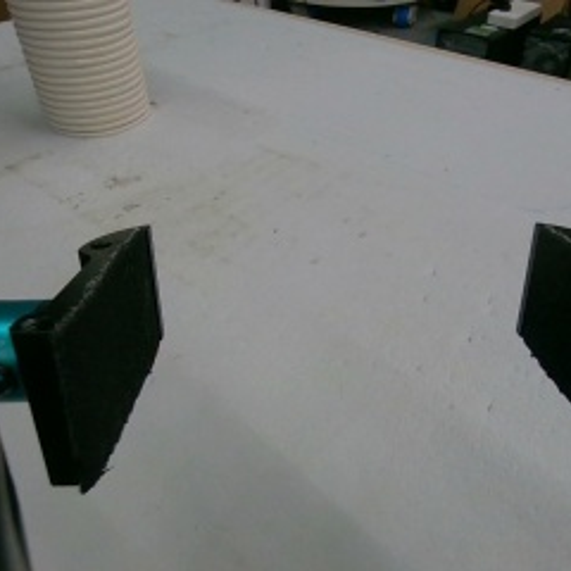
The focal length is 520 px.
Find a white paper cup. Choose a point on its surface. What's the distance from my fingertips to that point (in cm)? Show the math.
Where the fingertips would meet: pixel (340, 314), depth ≈ 11.2 cm
White paper cup: pixel (74, 32), depth ≈ 30.8 cm
Ahead = object depth − fingertip depth = 30.8 − 11.2 = 19.6 cm
Right of the fingertips ≈ -14.4 cm
Down from the fingertips ≈ -15.8 cm
Distance = √(ahead² + right² + down²) = √(19.6² + (-14.4)² + (-15.8)²) = 29.0 cm
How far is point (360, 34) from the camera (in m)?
0.519
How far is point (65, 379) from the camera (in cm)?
7.1
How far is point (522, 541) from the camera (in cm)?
15.1
